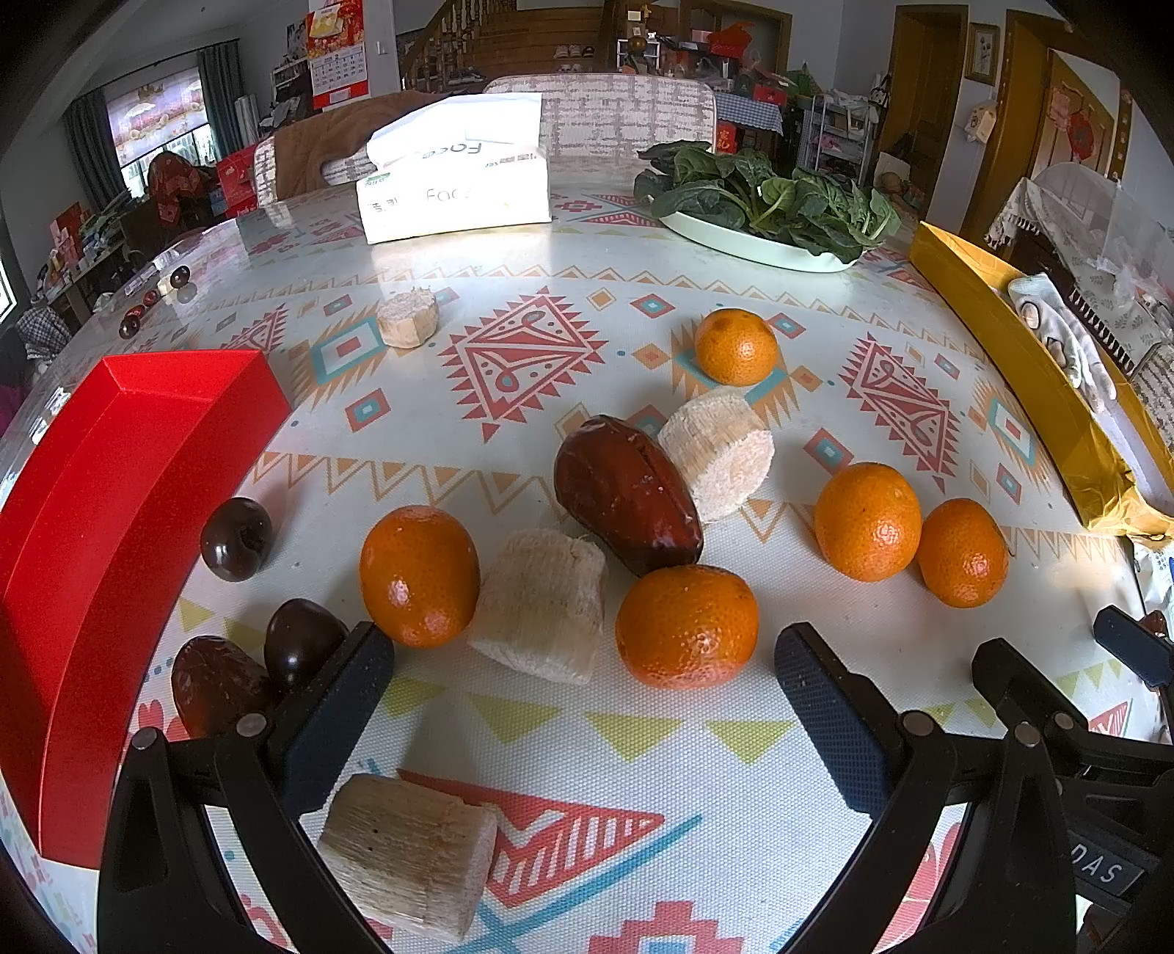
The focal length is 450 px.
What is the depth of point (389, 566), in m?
0.088
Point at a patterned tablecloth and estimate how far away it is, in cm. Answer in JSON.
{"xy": [646, 748], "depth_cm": 9.5}
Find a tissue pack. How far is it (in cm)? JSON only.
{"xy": [456, 183], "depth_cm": 23.8}
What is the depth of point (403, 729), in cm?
9.6
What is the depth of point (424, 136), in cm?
23.0
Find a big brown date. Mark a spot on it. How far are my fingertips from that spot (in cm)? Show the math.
Where the fingertips would meet: at (584, 612), depth ~ 13.1 cm
Big brown date: at (624, 494), depth ~ 10.8 cm
Forward = object depth - fingertip depth = 10.8 - 13.1 = -2.3 cm
Right of the fingertips ~ 1.0 cm
Down from the fingertips ~ -3.5 cm
Distance = sqrt(forward**2 + right**2 + down**2) = sqrt((-2.3)**2 + 1.0**2 + (-3.5)**2) = 4.3 cm
